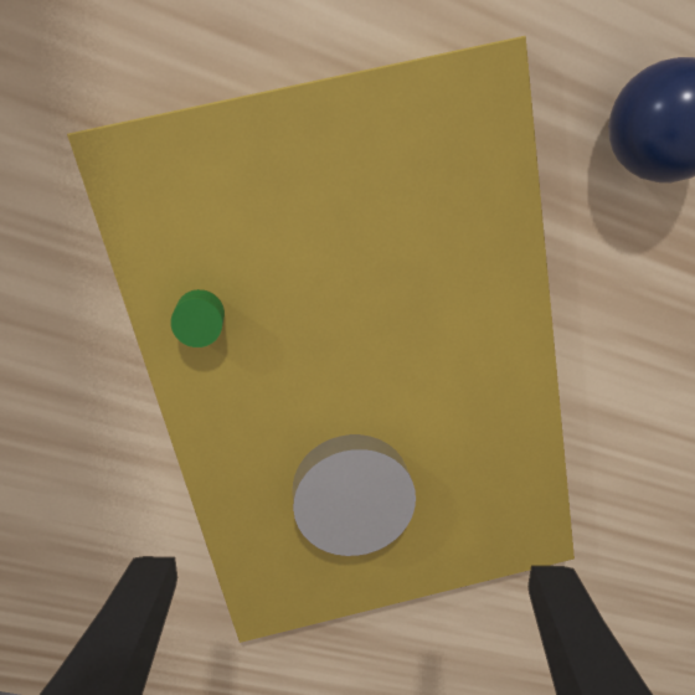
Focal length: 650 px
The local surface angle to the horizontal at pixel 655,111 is 49 degrees.
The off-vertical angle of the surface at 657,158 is 38 degrees.
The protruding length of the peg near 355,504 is 1.0 centimeters.
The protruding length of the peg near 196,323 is 1.0 centimeters.
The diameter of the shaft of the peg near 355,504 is 3.8 centimeters.
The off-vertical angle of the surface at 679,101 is 56 degrees.
